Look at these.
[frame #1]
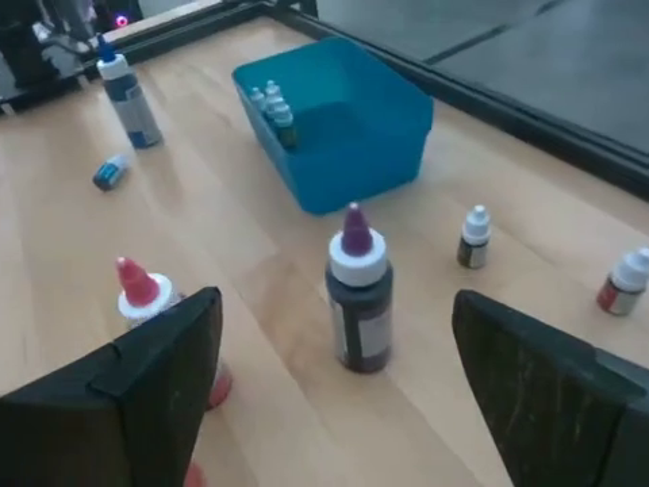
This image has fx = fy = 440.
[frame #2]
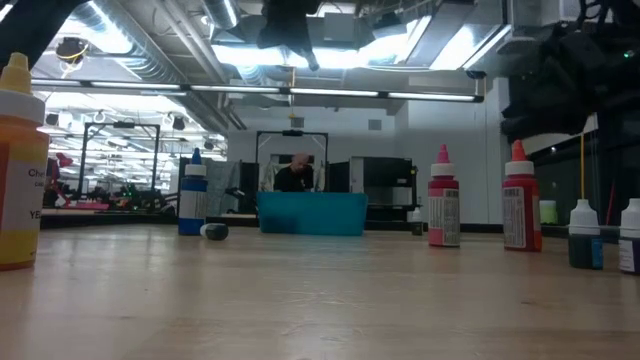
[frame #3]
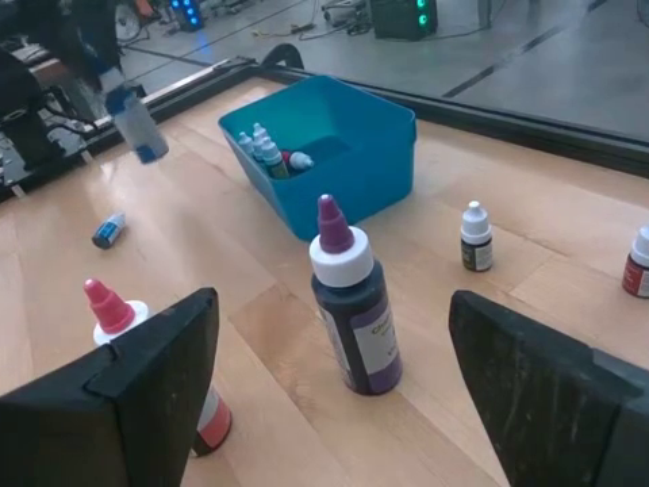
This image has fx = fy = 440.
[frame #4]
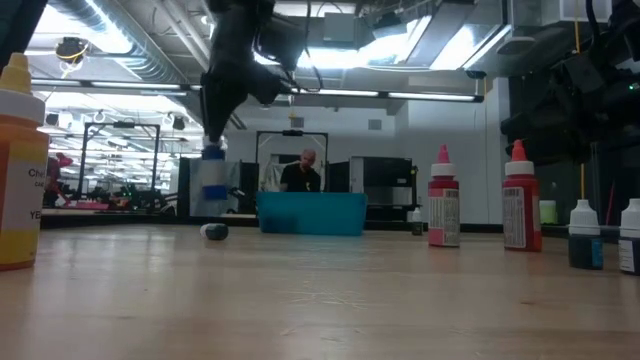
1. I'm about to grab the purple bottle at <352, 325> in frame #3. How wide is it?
Around 3.2 cm across.
